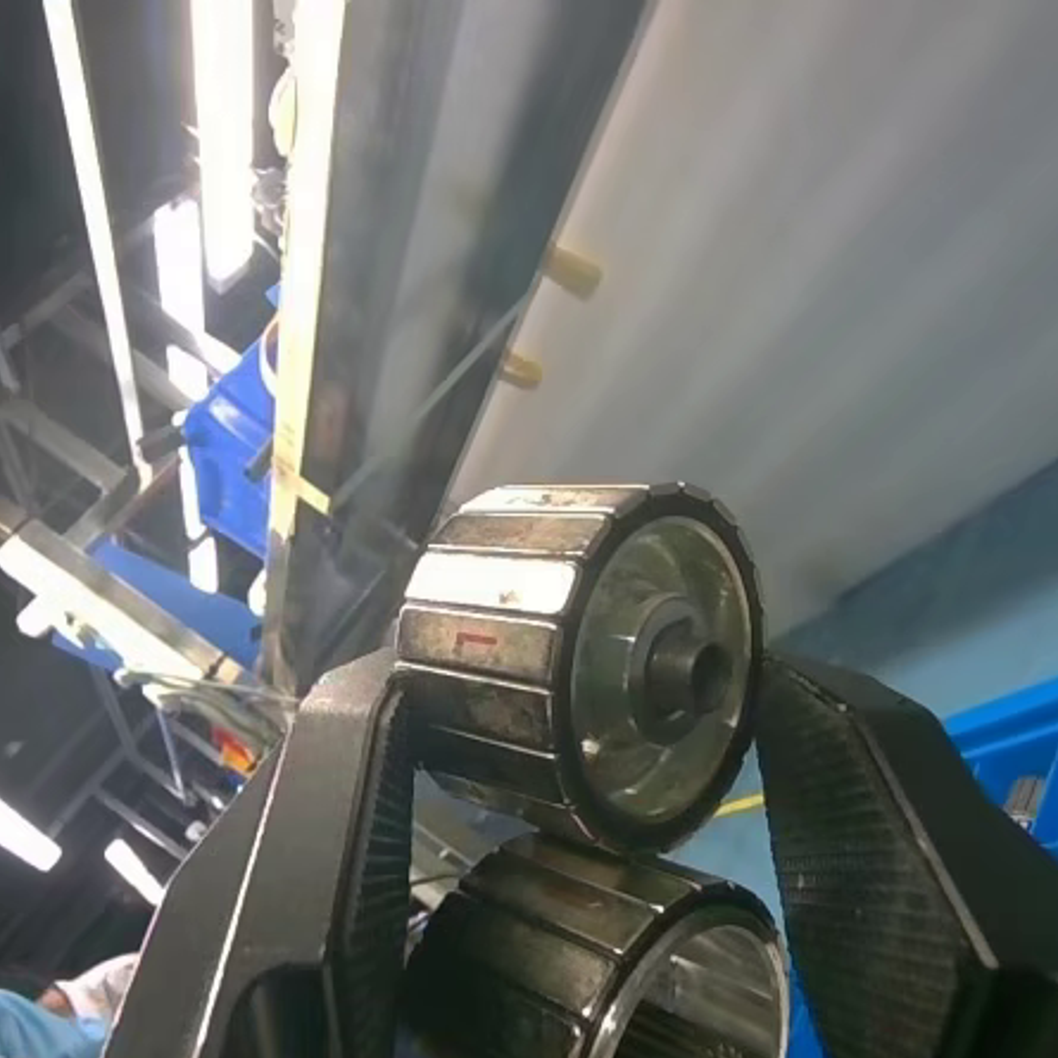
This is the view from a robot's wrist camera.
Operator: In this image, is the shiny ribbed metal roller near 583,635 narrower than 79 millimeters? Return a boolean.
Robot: true
